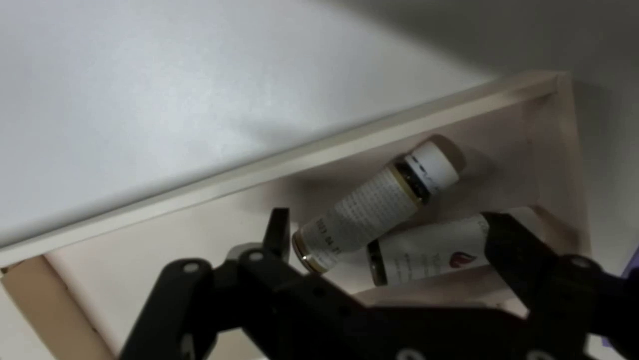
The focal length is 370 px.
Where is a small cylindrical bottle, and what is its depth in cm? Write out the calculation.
Pixel: (382, 203)
Edges: (300, 260), (458, 149)
Span in the image = sqrt((458 - 300)**2 + (260 - 149)**2) = 193 px
Physical span ~ 9.1 cm
Depth = focal length * physical span / span in the image = 370 * 9.1 / 193 = 17.4 cm
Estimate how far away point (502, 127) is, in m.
0.169
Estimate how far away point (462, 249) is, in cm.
16.7
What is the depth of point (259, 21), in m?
0.156
